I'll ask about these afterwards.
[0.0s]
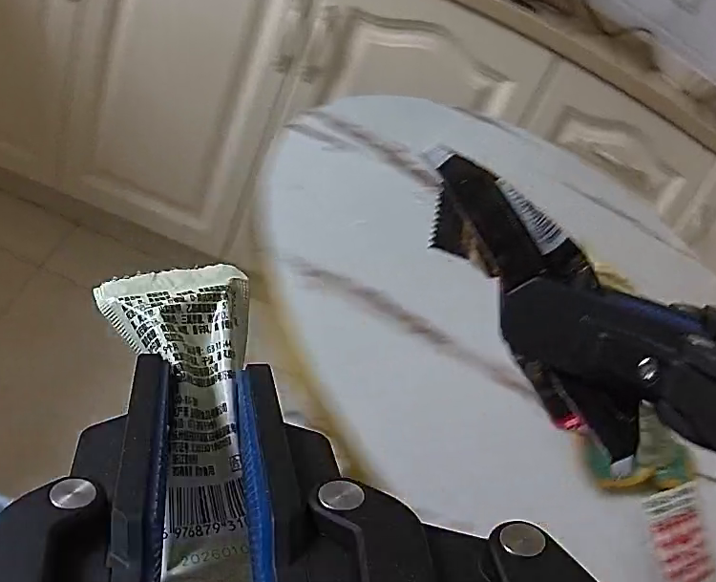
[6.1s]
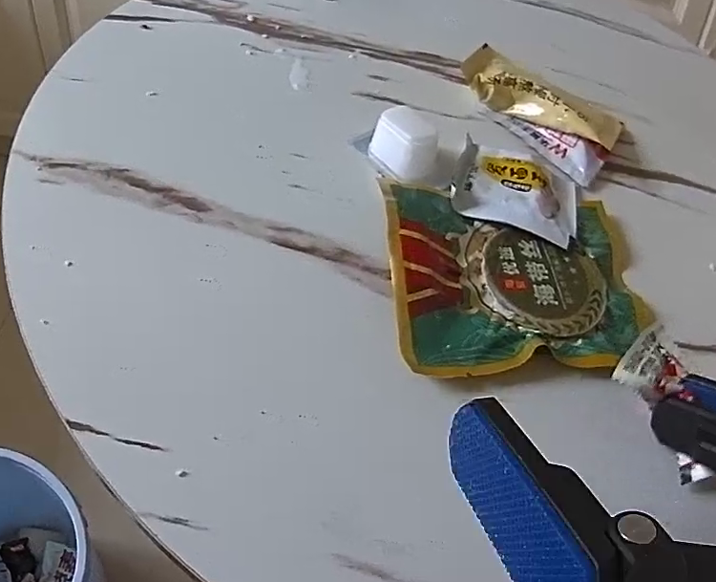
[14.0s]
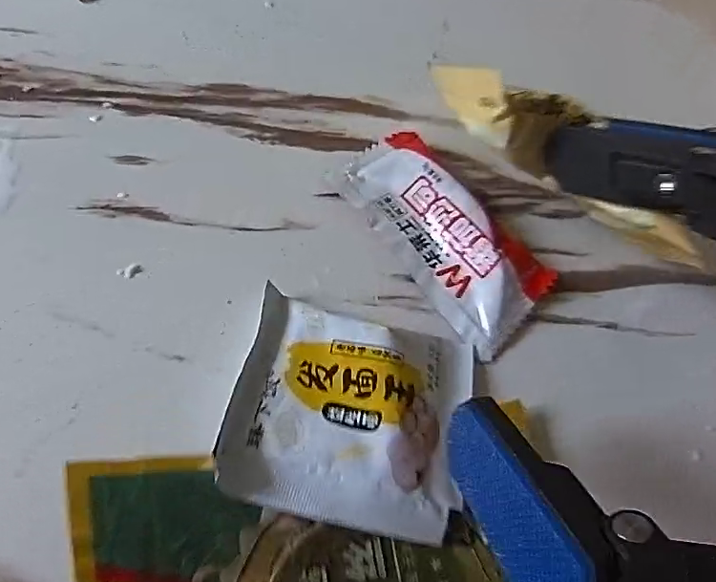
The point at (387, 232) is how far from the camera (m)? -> 0.184 meters
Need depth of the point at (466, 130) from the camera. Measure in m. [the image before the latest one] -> 0.300 meters
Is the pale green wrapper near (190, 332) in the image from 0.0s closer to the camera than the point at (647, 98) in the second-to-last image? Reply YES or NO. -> YES
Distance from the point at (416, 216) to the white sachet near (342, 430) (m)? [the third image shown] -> 0.075 meters
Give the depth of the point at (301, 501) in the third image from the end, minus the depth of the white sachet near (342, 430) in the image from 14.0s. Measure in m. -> -0.057 meters
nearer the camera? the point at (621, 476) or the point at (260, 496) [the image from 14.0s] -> the point at (260, 496)
